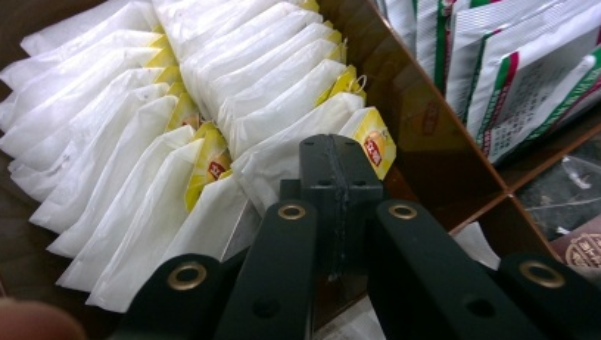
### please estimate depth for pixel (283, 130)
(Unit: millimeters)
The depth is 110 mm.

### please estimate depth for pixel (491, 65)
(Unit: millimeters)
The depth is 103 mm.

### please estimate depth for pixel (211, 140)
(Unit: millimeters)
The depth is 113 mm.

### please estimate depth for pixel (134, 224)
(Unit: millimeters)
The depth is 96 mm.

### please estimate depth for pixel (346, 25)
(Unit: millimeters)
The depth is 124 mm.

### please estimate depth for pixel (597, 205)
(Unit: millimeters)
The depth is 103 mm.

